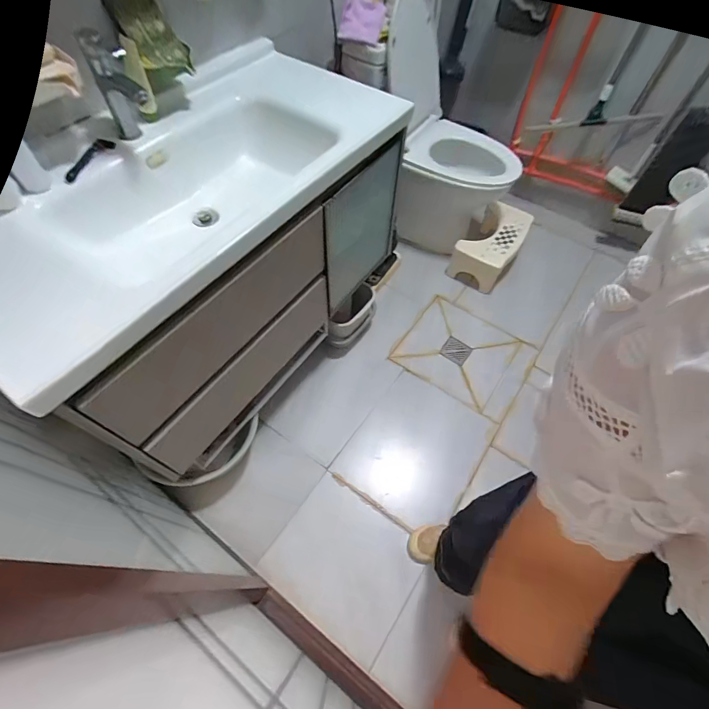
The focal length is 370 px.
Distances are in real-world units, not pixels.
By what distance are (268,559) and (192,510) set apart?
0.901 ft

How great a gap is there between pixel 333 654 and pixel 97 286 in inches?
42.04

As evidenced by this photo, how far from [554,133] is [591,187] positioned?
337 mm

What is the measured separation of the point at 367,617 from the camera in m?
1.01

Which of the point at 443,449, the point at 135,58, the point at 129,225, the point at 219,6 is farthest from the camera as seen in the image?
the point at 443,449

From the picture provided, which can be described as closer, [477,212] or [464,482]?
[464,482]

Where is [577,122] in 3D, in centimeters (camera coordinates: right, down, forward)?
(102.2, -106.2, 169.7)

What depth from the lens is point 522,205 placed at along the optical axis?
1989 mm

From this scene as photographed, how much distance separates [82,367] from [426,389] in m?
1.10

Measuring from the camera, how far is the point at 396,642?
3.222ft

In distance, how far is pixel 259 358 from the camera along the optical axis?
1216mm

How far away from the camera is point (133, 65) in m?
0.74

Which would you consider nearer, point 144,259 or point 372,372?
point 144,259

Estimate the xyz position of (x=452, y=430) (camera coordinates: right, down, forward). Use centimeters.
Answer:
(35.0, 27.1, 132.5)

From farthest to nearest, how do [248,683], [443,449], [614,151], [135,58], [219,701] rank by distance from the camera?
[614,151] > [443,449] > [135,58] > [248,683] > [219,701]

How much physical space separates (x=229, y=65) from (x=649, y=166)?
5.552 feet

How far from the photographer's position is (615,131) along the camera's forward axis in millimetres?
1702

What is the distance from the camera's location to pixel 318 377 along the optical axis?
1346 mm

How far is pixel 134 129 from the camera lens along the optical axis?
81.6 cm

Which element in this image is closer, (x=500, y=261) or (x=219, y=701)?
(x=219, y=701)

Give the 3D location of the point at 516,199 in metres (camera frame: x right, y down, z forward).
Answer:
(0.873, -0.836, 2.005)

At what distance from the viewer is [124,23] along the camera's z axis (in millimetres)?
747

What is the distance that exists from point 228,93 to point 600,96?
1.55 meters
